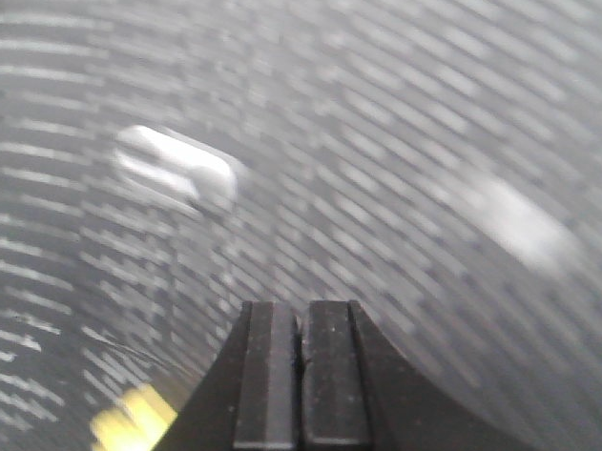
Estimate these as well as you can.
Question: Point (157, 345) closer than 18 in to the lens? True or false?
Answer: true

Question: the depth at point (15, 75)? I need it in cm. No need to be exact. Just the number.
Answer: 29

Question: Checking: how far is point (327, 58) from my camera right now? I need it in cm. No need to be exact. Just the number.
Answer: 23

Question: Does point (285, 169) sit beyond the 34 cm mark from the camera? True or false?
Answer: false

